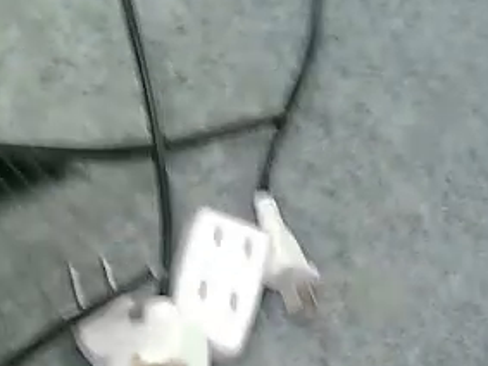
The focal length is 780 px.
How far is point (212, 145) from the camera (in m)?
0.318
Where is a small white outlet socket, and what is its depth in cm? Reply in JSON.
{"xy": [223, 256], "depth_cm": 28.3}
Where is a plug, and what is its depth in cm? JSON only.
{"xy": [292, 277], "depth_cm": 29.6}
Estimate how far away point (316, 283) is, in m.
0.310
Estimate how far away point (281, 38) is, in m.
0.348
